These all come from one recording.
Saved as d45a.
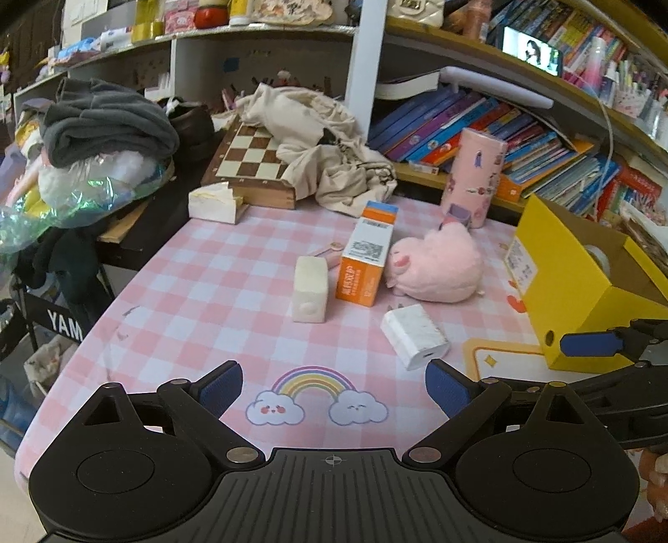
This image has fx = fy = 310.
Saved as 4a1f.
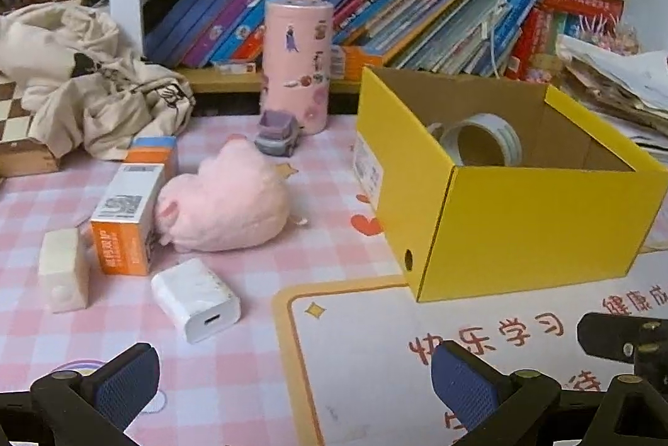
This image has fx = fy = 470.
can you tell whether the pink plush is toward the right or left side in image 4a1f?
left
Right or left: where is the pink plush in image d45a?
right
